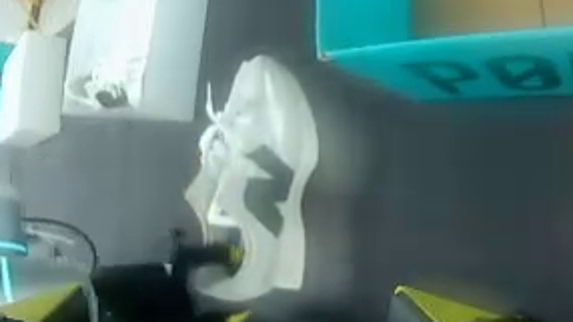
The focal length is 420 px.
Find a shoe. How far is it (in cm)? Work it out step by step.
Position in the image: (261, 147)
Edges: (236, 301), (266, 57)
Size in the image = √((266 − 236)² + (301 − 57)²) = 246 px
Physical size ≈ 28.3 cm
Depth = focal length × physical size ÷ size in the image = 420 × 28.3 ÷ 246 = 48.3 cm
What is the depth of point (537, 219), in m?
0.292
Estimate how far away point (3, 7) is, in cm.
393.2
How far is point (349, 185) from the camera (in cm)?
44.3
